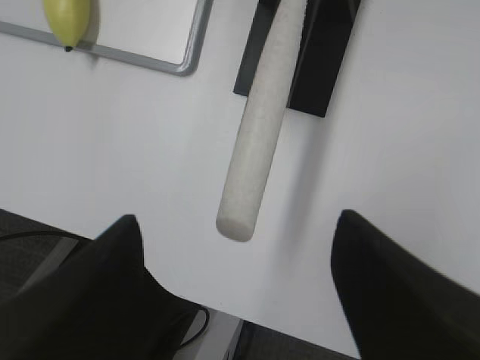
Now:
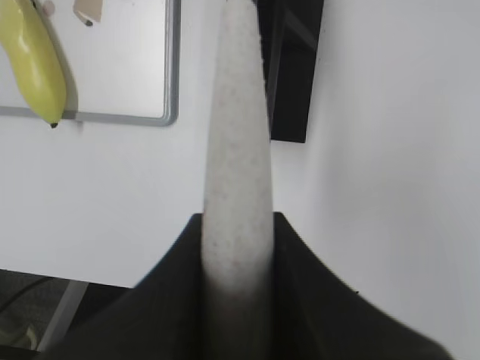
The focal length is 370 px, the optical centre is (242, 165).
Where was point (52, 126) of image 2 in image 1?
[66, 49]
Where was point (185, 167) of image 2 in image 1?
[194, 123]
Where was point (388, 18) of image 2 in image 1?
[431, 4]
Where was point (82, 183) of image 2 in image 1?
[83, 122]
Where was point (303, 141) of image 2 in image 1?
[323, 115]
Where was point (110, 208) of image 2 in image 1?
[106, 153]
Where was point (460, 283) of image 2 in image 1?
hidden
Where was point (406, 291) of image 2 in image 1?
hidden
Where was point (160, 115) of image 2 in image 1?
[180, 62]
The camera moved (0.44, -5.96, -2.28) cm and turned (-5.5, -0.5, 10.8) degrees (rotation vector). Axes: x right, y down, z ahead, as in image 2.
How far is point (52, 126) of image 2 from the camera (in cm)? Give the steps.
Same point in image 1: (66, 49)
Lens distortion: small
Without the rotation = (66, 49) rotated by (5.5, 0.5, -10.8) degrees = (42, 46)
Disparity in y = 46 - 126 = -80 px
Pixels from centre = 46 - 165 = -119 px
Depth = (focal length * move down - pixels from centre * move ahead) / disparity = (370 * (-5.96) - (-119) * (-2.28)) / (-80) = (-2205.2 - 271.32) / (-80) = -2476.52 / (-80) = 31.0 cm
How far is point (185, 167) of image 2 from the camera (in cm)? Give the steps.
Same point in image 1: (194, 123)
Lens distortion: small
Without the rotation = (194, 123) rotated by (5.5, 0.5, -10.8) degrees = (186, 96)
Disparity in y = 96 - 167 = -71 px
Pixels from centre = 96 - 165 = -69 px
Depth = (focal length * move down - pixels from centre * move ahead) / disparity = (370 * (-5.96) - (-69) * (-2.28)) / (-71) = (-2205.2 - 157.32) / (-71) = -2362.52 / (-71) = 33.3 cm
